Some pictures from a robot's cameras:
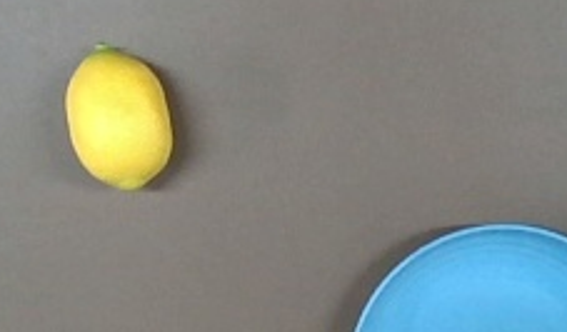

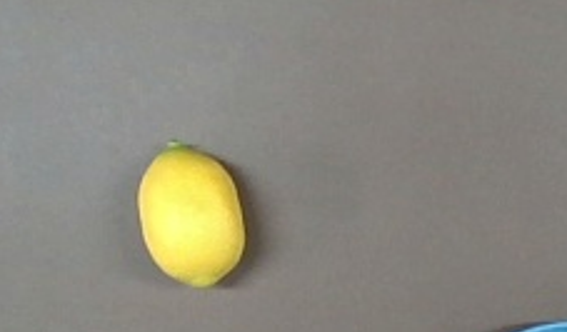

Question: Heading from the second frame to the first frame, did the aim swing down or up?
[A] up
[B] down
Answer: B

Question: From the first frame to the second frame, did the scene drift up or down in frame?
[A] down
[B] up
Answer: A

